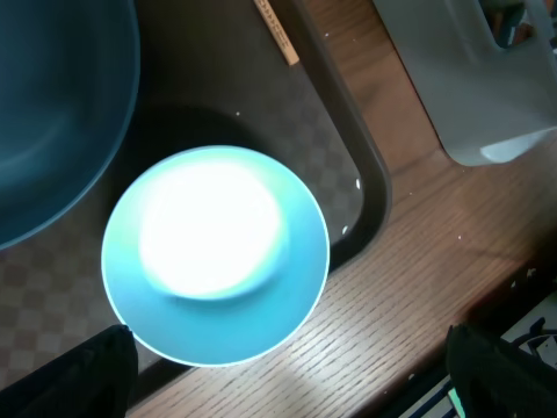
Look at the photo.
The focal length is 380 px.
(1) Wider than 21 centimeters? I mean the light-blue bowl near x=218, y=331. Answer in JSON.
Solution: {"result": false}
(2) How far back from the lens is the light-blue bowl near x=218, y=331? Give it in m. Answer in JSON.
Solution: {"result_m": 0.228}
